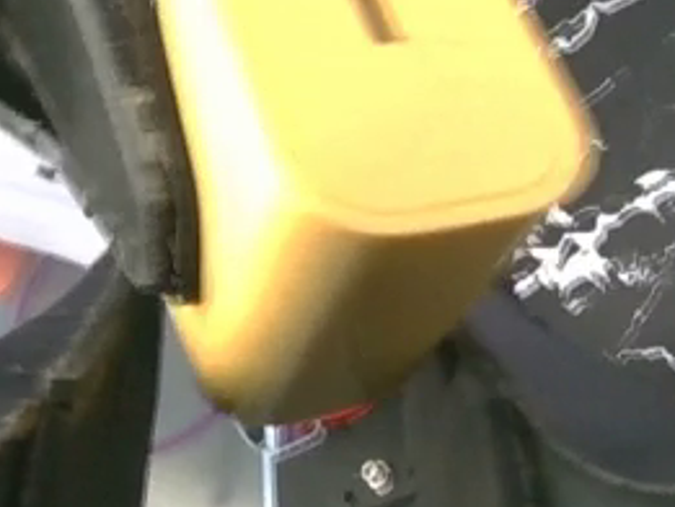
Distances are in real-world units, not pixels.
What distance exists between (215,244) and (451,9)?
0.029 metres

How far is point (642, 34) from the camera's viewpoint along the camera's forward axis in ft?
1.751

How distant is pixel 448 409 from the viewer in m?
0.095

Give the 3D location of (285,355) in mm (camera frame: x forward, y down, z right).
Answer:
(91, 9, -5)

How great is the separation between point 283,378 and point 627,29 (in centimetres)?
49.2

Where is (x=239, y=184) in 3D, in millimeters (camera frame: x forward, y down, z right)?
(79, -5, -8)

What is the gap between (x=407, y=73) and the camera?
0.248 feet

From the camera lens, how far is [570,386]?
3.55 inches

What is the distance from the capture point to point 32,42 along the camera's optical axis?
0.378 feet

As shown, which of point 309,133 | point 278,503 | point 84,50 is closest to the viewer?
point 309,133

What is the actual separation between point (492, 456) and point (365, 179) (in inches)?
0.85

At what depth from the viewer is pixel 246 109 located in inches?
2.95

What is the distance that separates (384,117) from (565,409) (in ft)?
0.094

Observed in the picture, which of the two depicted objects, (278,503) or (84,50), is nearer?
(84,50)

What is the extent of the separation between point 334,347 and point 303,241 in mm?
18

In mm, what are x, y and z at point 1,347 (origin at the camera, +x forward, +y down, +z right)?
(100, 9, -33)

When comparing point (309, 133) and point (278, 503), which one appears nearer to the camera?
point (309, 133)

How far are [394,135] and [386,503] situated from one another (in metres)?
0.453

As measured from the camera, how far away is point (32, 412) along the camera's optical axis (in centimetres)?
8.3

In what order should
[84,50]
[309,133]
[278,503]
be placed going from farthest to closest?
[278,503] → [84,50] → [309,133]

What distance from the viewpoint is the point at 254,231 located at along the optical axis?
79 millimetres

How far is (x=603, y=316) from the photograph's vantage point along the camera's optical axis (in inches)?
18.94
